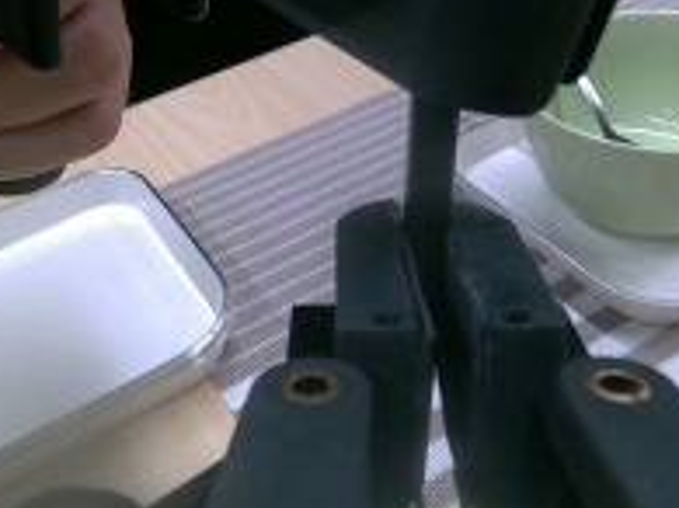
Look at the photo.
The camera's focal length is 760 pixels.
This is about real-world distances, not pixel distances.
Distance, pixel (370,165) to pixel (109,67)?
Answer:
26.9 centimetres
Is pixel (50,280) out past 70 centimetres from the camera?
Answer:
no
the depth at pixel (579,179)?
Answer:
30.0 centimetres
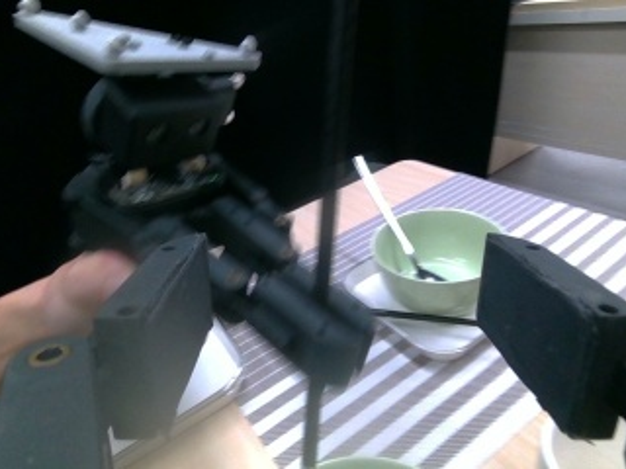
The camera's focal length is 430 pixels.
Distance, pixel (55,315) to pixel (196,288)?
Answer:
15.6 centimetres
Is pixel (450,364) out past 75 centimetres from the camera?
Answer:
no
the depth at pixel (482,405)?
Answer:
31.7 centimetres
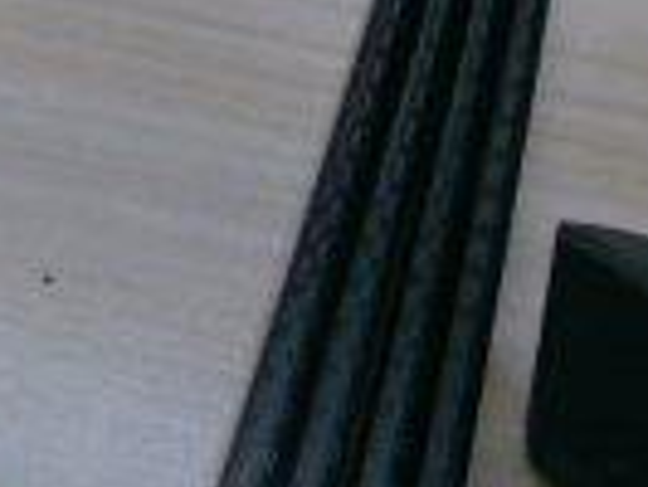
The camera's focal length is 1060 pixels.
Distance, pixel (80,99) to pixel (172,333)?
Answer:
3.1 centimetres
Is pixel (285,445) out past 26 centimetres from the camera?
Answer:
no
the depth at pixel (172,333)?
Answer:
10.9 centimetres
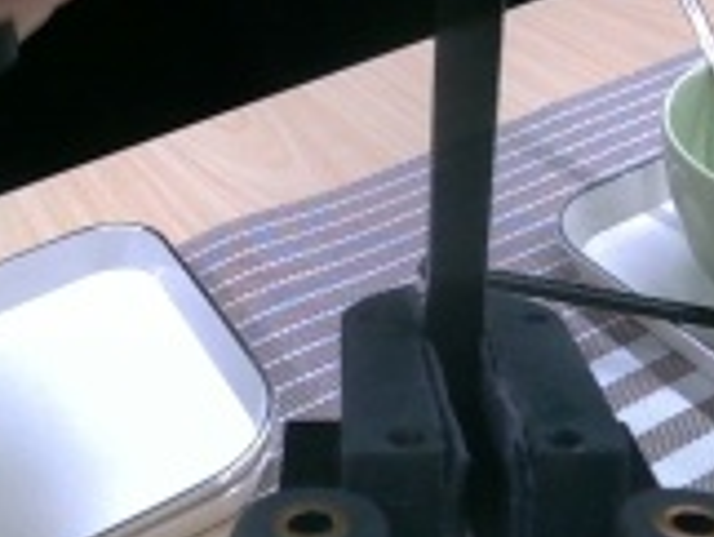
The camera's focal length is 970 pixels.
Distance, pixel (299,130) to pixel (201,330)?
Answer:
16.9 centimetres
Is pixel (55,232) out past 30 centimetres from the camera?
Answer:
yes
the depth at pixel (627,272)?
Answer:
35.8 centimetres
